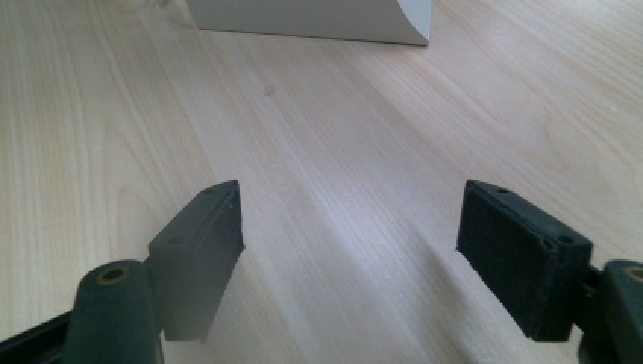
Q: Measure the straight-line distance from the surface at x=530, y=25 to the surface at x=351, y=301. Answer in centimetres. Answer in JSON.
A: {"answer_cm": 18.1}
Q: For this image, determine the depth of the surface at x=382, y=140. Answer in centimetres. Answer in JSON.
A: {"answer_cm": 15.1}
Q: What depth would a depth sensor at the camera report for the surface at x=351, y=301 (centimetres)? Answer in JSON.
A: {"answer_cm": 11.7}
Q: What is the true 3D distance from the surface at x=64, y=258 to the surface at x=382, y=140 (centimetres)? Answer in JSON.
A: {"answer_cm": 14.2}
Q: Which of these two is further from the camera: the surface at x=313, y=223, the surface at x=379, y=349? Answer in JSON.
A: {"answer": "surface at x=313, y=223"}
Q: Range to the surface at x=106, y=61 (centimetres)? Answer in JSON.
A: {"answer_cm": 19.2}
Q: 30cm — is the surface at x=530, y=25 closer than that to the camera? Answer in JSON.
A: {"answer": true}
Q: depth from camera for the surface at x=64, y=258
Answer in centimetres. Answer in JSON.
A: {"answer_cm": 13.1}
